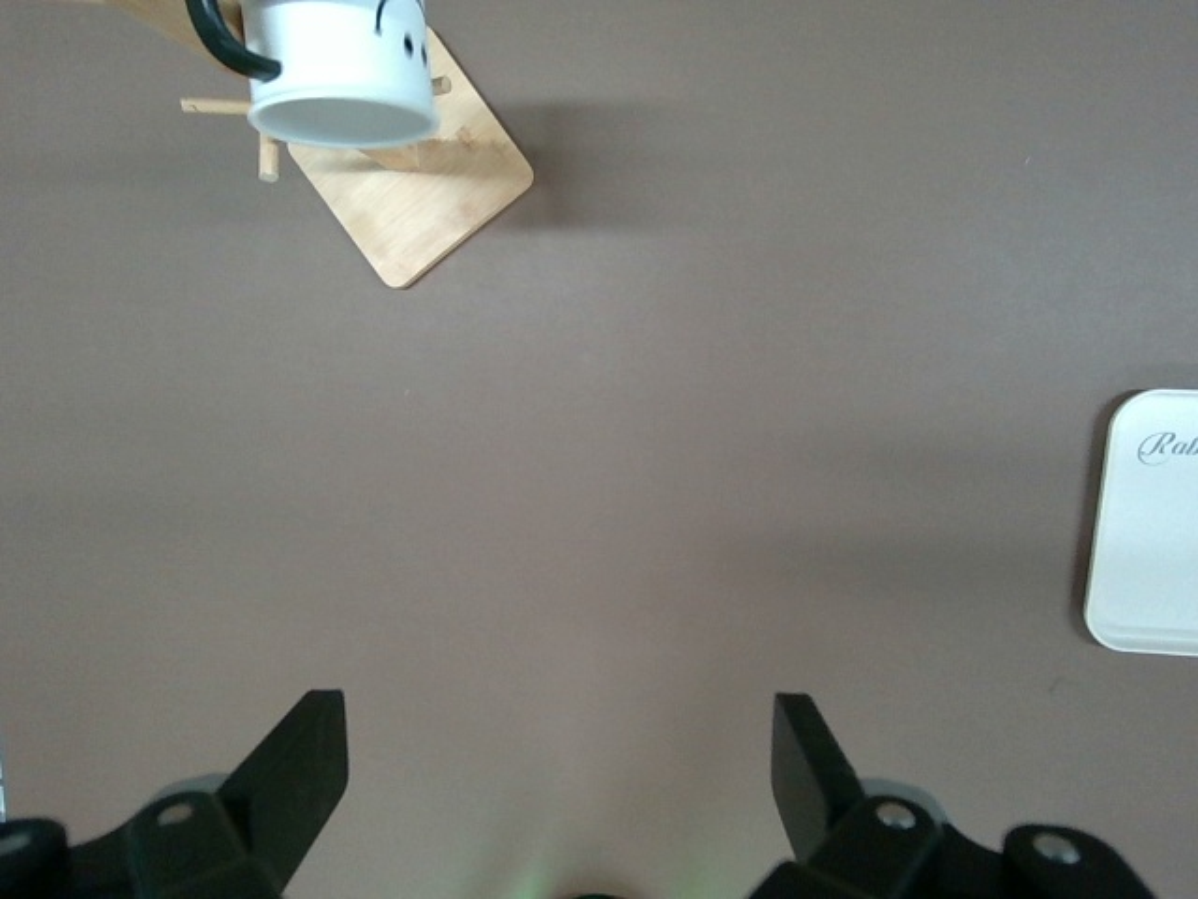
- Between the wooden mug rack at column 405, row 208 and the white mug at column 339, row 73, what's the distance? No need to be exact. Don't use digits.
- Two hundred eighty-seven millimetres.
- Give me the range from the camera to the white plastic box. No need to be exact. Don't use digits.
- Six hundred four millimetres.
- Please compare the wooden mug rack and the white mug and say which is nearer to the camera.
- The white mug.
